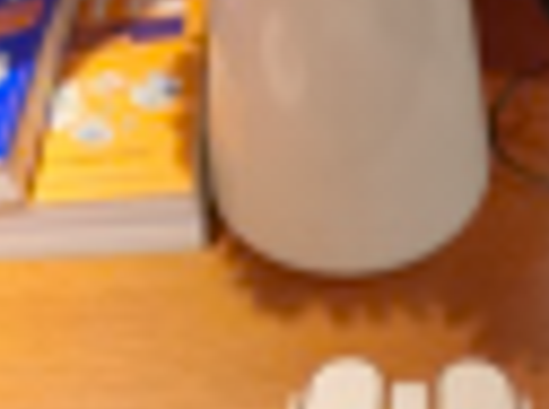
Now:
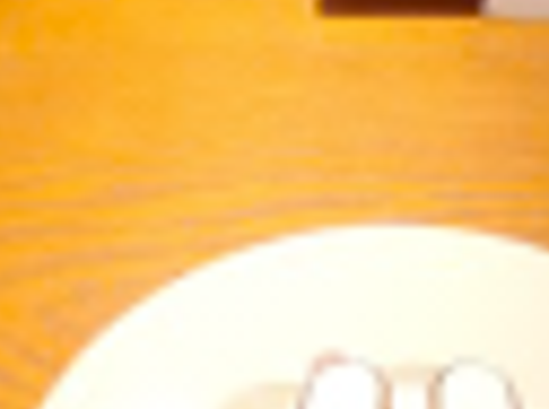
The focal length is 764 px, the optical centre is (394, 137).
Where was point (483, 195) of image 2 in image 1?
out of view
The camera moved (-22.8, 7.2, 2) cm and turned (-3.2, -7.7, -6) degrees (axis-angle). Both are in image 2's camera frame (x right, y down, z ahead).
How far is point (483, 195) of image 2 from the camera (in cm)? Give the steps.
Same point in image 1: out of view, so can't triangulate
Depth ≈ 27.0 cm
